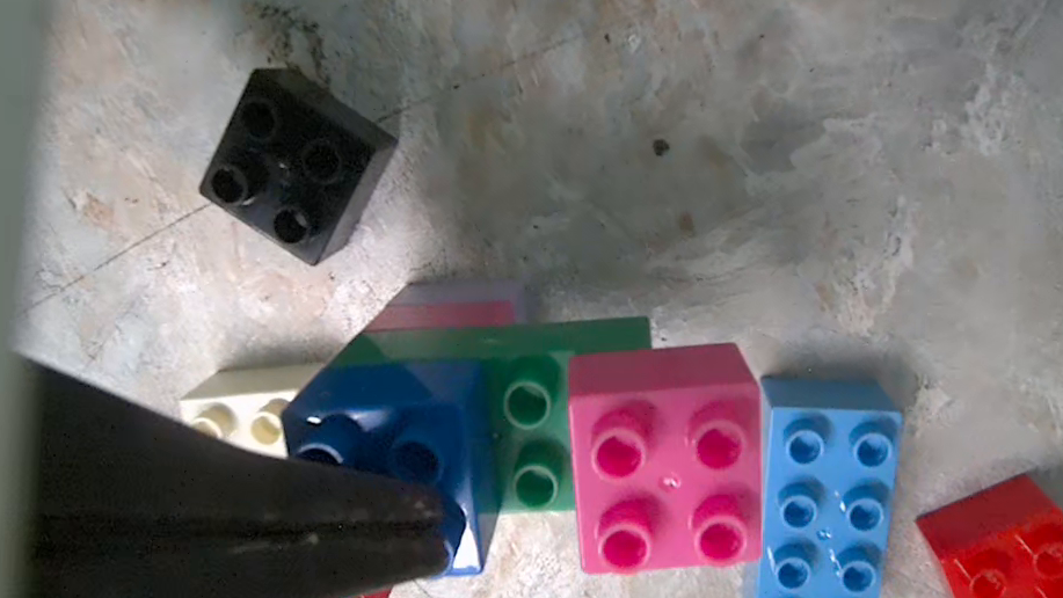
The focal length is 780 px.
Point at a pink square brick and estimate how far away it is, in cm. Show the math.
Position in the image: (665, 411)
Opposite edges: (577, 465), (759, 452)
Span in the image = sqrt((759 - 577)^2 + (465 - 452)^2) = 182 px
True span: about 2.9 cm
Distance = focal length * true span / span in the image = 780 * 2.9 / 182 = 12.4 cm
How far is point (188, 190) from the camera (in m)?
0.20
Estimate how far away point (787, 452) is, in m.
0.18
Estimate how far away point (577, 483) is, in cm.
12.7
